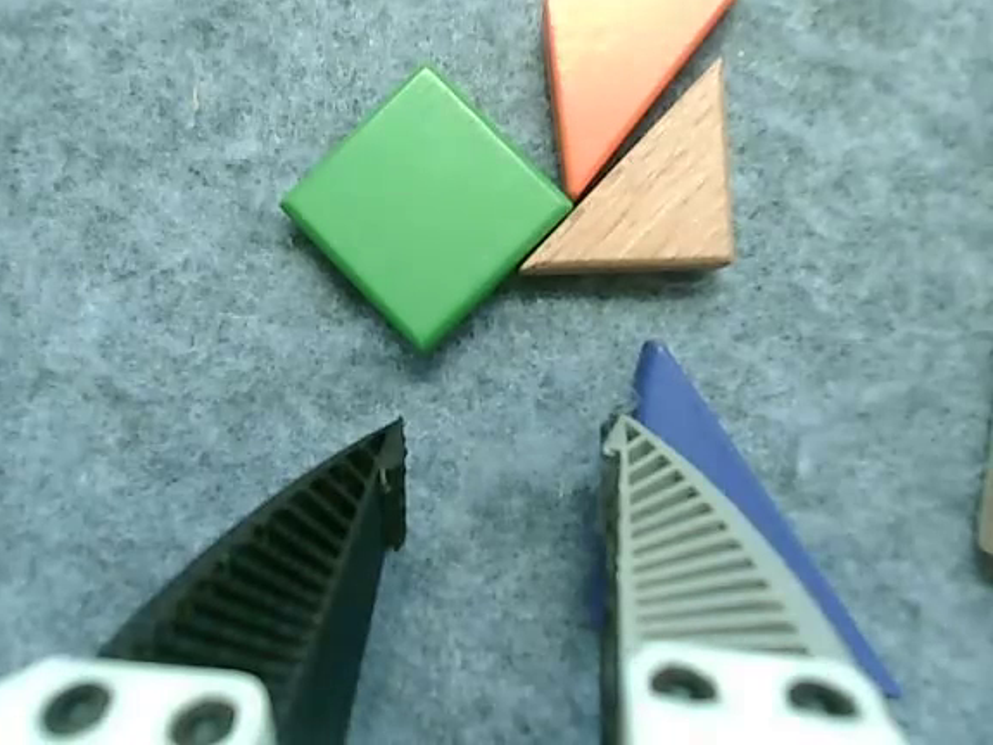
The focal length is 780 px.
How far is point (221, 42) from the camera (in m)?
0.141
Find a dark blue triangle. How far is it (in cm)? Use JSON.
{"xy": [700, 436], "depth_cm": 12.3}
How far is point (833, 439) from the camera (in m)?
0.131
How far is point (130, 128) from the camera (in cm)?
14.1
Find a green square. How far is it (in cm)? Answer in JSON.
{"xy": [425, 203], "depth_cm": 12.8}
